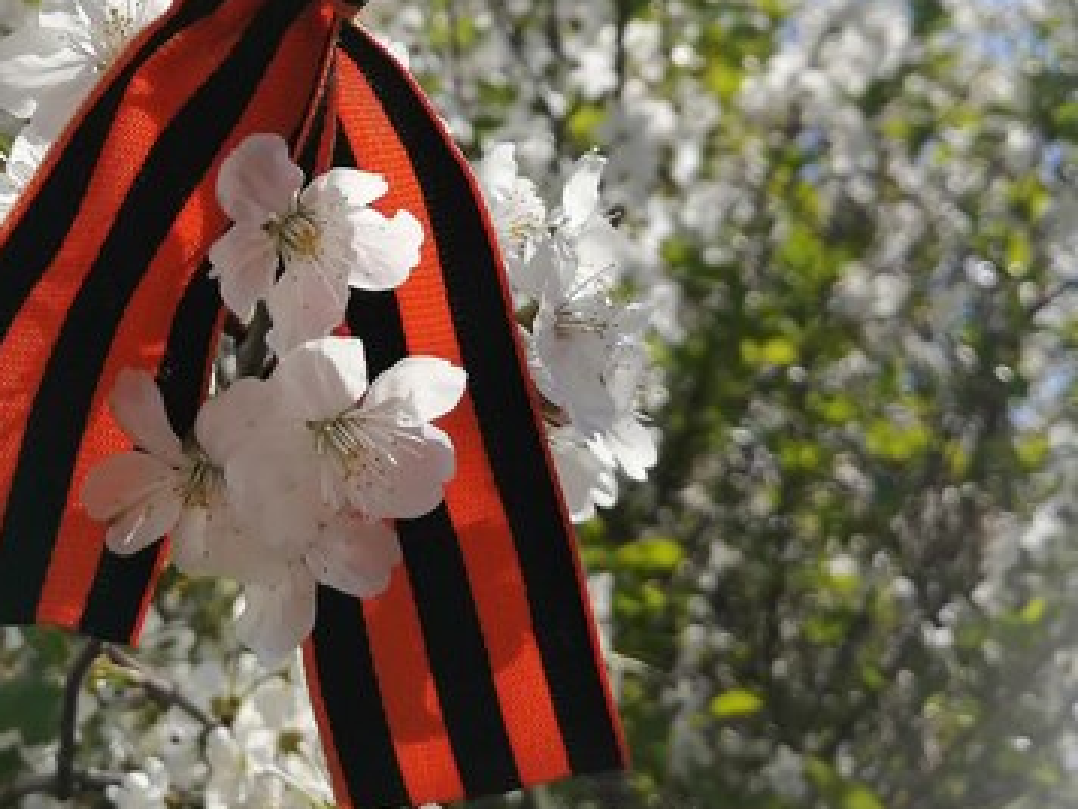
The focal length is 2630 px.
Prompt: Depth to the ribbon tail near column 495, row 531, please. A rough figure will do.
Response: ~32 centimeters

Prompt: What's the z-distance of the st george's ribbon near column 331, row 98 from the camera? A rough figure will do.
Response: ~31 centimeters

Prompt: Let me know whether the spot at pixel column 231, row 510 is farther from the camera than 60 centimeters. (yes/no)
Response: no

